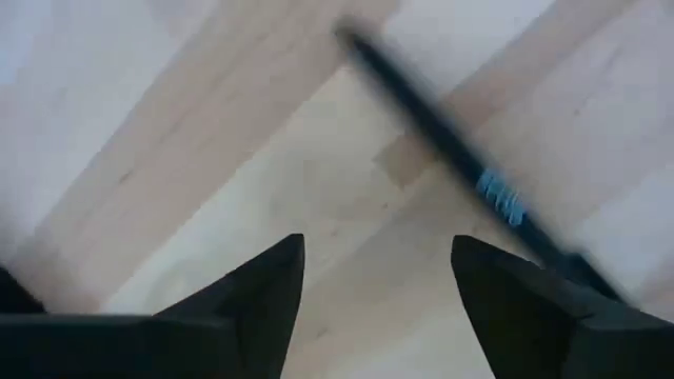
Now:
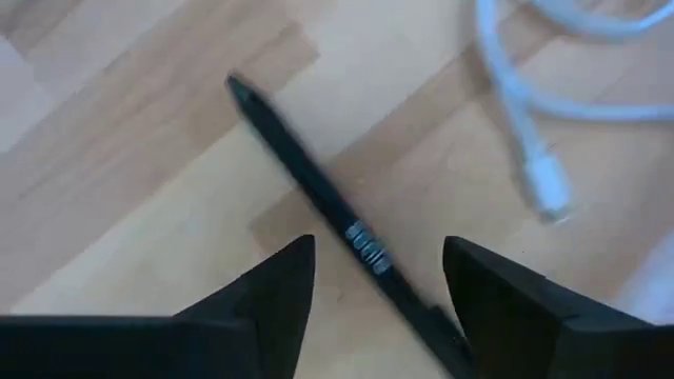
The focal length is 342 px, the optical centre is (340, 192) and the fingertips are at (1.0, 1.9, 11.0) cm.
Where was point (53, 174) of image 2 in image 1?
[181, 119]
